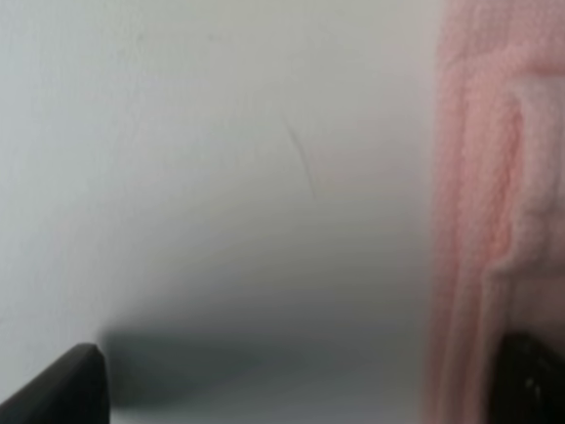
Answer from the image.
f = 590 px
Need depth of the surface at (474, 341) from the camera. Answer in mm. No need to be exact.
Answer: 113 mm.
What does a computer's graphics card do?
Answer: It processes and produces the images that are shown on the screen.
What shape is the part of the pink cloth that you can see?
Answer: It looks like a tall, narrow strip running from the top of the view to the bottom.
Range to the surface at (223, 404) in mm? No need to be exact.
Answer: 122 mm.
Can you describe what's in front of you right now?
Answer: I'm looking at a mostly plain, pale surface very close up, with a soft pink fabric item along the right side. Dark shapes, probably my gripper's fingers, show at the two bottom corners, and there's a dark shadow near the lower left.
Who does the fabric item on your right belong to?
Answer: I can't tell who owns it just from what I see.
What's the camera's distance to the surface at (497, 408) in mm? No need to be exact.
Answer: 111 mm.
